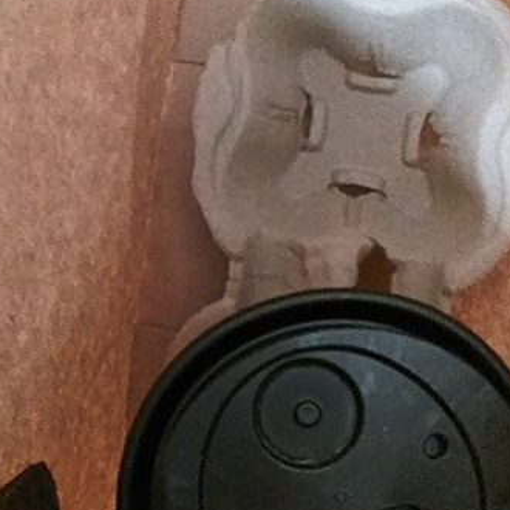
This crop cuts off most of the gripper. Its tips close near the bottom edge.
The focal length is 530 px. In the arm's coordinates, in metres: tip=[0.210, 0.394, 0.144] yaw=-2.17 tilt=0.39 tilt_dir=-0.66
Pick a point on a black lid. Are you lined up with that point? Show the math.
Black lid: at (336, 452)
Going straight down, the gripper lands at: (289, 502)
Offset right in the image: about 0.008 m
Offset up in the image: about 0.011 m
Image right, in the arm's axes = (cos(yaw), sin(yaw)) = (cos(-2.17), sin(-2.17)) = (-0.564, -0.826)
Image up, in the arm's axes = (-sin(yaw), cos(yaw)) = (0.826, -0.564)
Move = offset right * image right + offset up * image up = 0.008 * (-0.564, -0.826) + 0.011 * (0.826, -0.564) = (0.005, -0.013) m
New position = tip + move = (0.210, 0.394) + (0.005, -0.013) = (0.215, 0.381) m
Distance to move = sqrt(0.005^2 + (-0.013)^2) = 0.014 m
Lined up (within 0.02 m)? 0.014 < 0.02, so yes
